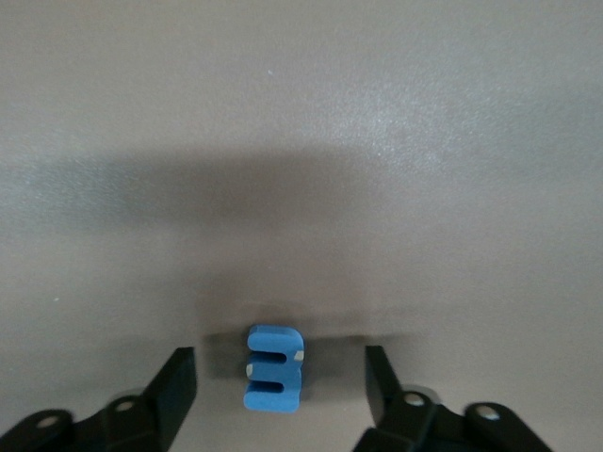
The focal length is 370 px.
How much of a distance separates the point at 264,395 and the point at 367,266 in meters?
0.070

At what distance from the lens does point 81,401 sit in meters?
0.164

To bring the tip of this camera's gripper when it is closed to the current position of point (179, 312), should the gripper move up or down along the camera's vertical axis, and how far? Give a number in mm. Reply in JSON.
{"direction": "up", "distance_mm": 23}

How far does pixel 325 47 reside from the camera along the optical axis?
0.137 meters

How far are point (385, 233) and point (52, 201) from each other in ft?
0.450

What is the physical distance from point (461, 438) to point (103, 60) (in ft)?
0.576

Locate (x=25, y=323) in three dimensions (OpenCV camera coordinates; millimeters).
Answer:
(-121, 42, 157)

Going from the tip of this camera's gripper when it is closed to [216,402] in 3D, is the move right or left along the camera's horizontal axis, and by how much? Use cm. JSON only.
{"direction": "left", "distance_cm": 2.8}

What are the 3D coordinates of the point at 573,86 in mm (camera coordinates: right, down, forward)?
(103, -54, 138)

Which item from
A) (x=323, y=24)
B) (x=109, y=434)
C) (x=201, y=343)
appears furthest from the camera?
(x=201, y=343)

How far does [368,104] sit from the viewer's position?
0.140m

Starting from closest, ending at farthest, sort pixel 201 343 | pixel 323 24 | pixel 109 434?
pixel 109 434 < pixel 323 24 < pixel 201 343

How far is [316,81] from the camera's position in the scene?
0.139 meters

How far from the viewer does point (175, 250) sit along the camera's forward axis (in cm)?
15.1

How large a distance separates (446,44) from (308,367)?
142 millimetres

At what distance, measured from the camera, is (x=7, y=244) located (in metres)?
0.151

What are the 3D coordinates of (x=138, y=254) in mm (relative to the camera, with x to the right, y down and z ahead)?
(-69, 11, 151)

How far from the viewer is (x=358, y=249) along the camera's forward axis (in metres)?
0.150

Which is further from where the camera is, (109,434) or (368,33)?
(368,33)

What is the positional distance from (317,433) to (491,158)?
140mm

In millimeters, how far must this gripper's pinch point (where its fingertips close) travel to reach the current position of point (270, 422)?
29

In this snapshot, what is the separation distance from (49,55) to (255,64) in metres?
0.079

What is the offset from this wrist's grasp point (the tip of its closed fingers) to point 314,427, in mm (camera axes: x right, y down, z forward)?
(16, 31, 1)

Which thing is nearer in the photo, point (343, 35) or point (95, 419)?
point (95, 419)

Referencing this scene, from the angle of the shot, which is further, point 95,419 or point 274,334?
point 274,334

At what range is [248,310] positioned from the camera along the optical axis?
15.5 cm

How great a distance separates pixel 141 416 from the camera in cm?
10.4
